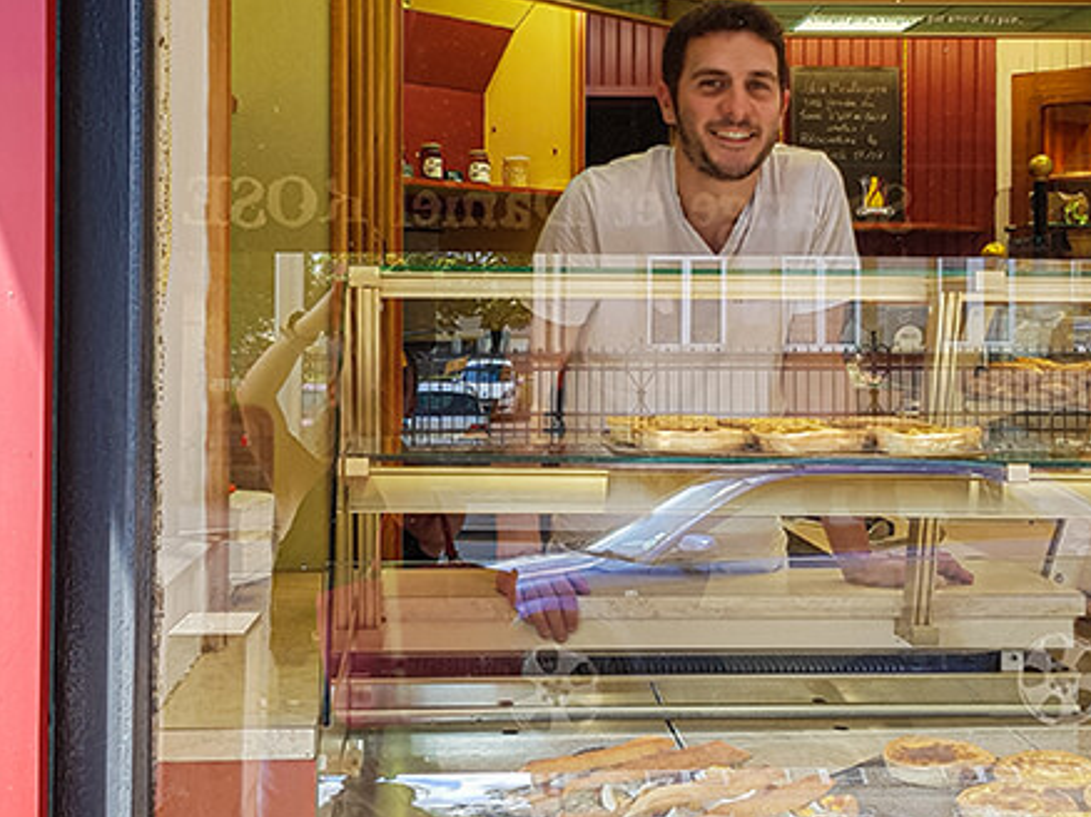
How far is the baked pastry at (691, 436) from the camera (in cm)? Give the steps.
Endpoints: (628, 434), (753, 437)
Real size ≈ 19.0 cm
Apparent size = √((753 - 628)² + (437 - 434)²) = 125 px
Focal length ≈ 1470 px
Depth = focal length · real size / apparent size = 1470 · 19.0 / 125 = 223.4 cm
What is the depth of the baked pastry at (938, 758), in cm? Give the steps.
Endpoints: (881, 754), (993, 765)
Real size ≈ 14.1 cm
Apparent size = √((993 - 881)² + (765 - 754)²) = 113 px
Depth = focal length · real size / apparent size = 1470 · 14.1 / 113 = 183.4 cm
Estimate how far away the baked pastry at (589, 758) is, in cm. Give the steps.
Endpoints: (527, 776), (675, 741)
Real size ≈ 18.9 cm
Apparent size = √((675 - 527)² + (776 - 741)²) = 152 px
Depth = focal length · real size / apparent size = 1470 · 18.9 / 152 = 182.8 cm
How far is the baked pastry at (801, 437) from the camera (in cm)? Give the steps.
Endpoints: (751, 437), (867, 437)
Real size ≈ 17.9 cm
Apparent size = 867 - 751 = 116 px
Depth = focal length · real size / apparent size = 1470 · 17.9 / 116 = 226.8 cm
